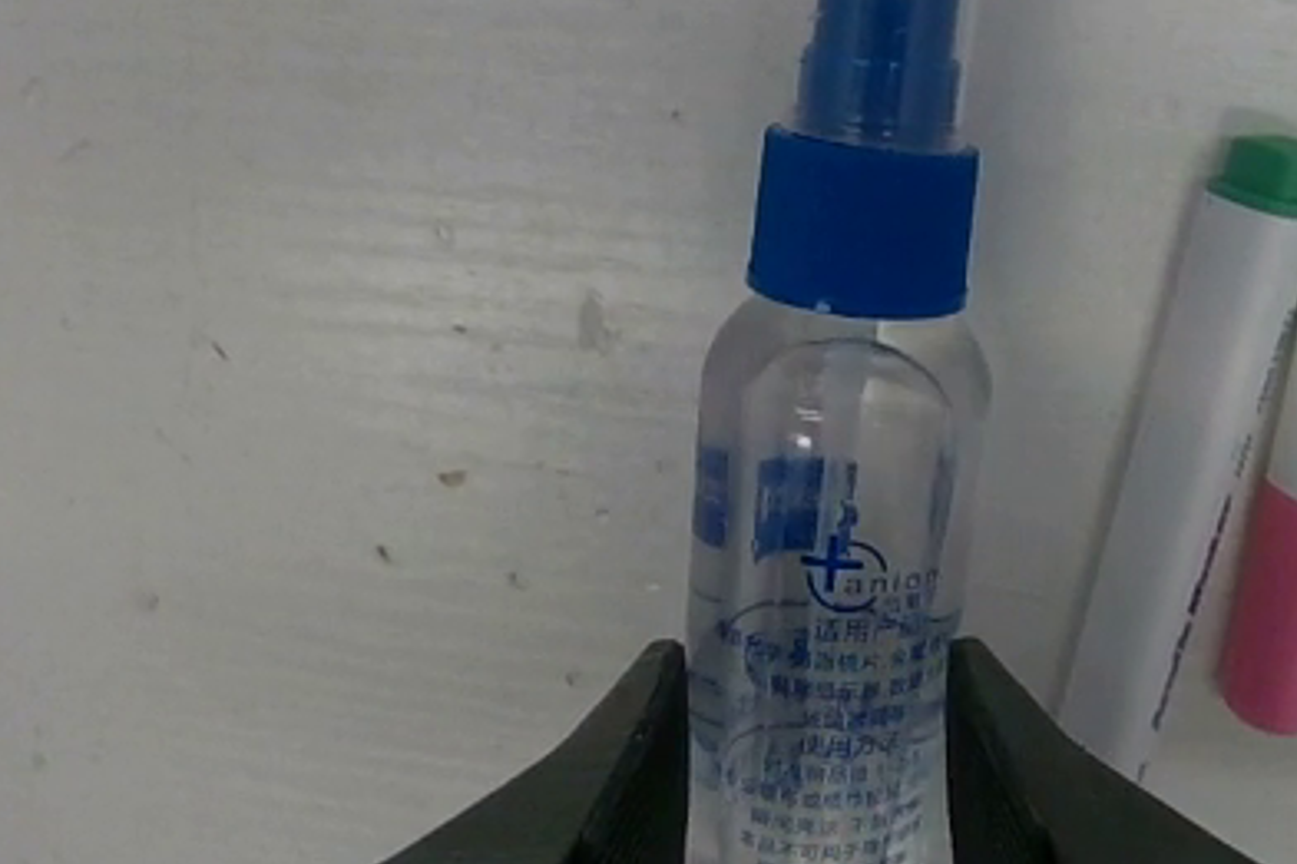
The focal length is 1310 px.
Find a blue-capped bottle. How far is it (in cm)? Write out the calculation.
Location: (848, 388)
Edges: (699, 438), (975, 471)
Apparent size = √((975 − 699)² + (471 − 438)²) = 278 px
Physical size ≈ 3.0 cm
Distance from the camera = focal length × physical size ÷ apparent size = 1310 × 3.0 ÷ 278 = 14.1 cm
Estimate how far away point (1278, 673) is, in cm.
15.8
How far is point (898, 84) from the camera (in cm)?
12.6
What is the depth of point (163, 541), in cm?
17.4
